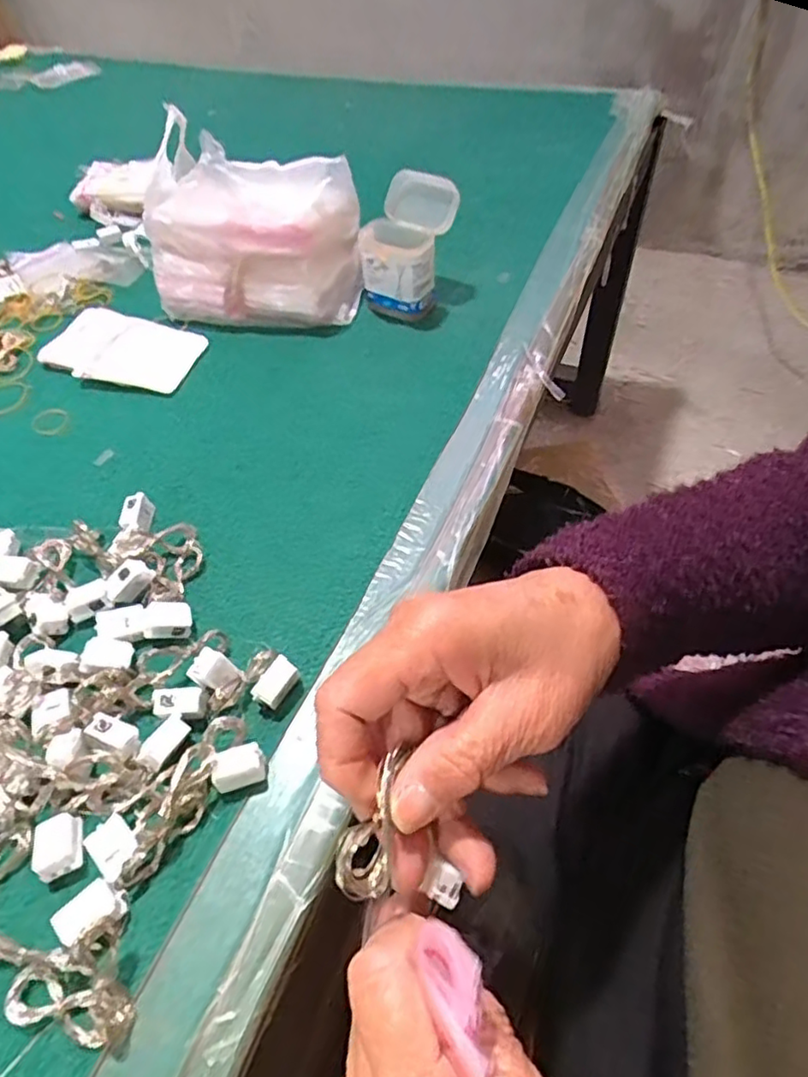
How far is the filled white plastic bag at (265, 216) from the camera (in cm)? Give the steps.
Opposite edges: (174, 105), (174, 320)
Real size ≈ 19.7 cm
Size in pixels = 320 − 105 = 215 px
Focal length ≈ 630 px
Distance from the camera = focal length × real size / size in pixels = 630 × 19.7 / 215 = 57.7 cm
